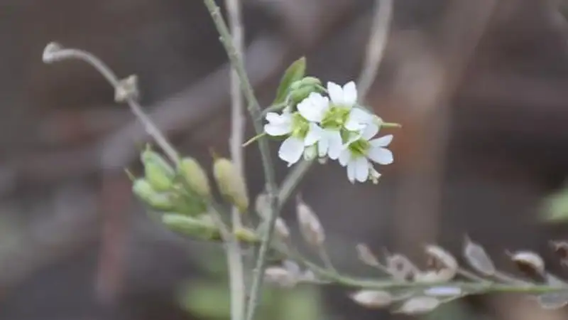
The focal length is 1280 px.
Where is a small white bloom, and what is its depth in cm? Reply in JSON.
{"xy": [366, 153], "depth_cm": 15.3}
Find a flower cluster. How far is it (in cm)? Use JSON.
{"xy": [332, 132], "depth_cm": 15.1}
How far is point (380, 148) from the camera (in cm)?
15.4
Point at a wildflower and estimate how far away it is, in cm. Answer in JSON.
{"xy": [334, 116], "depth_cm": 15.1}
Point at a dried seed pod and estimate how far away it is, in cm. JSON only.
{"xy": [231, 183], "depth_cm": 17.9}
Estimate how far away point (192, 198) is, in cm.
18.3
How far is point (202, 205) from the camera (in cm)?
18.4
